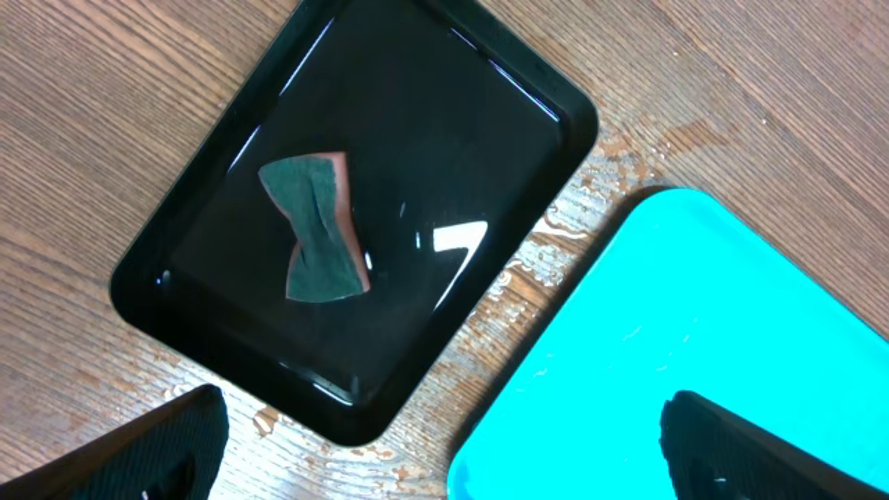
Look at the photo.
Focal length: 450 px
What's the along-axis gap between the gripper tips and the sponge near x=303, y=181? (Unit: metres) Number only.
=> 0.192
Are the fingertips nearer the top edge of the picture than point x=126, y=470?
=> yes
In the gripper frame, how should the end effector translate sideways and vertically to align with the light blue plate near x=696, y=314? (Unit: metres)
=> right by 0.195 / down by 0.127
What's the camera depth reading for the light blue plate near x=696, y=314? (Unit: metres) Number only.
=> 0.352
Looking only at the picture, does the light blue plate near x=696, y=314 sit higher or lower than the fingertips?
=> higher
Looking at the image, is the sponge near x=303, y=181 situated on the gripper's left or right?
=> left
